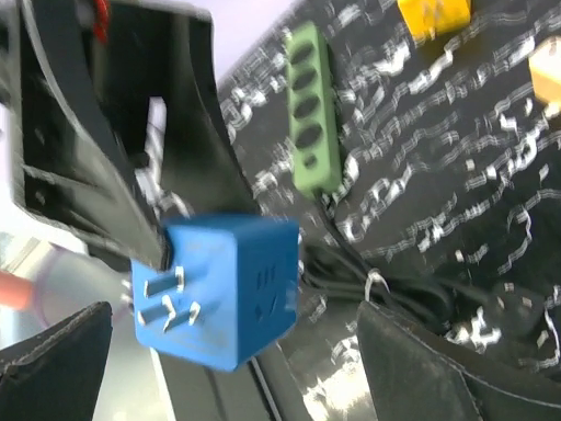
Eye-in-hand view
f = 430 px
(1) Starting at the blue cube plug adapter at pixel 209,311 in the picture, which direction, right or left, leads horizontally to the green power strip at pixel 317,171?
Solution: right
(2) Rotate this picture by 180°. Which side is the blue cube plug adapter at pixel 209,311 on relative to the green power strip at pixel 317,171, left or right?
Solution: right
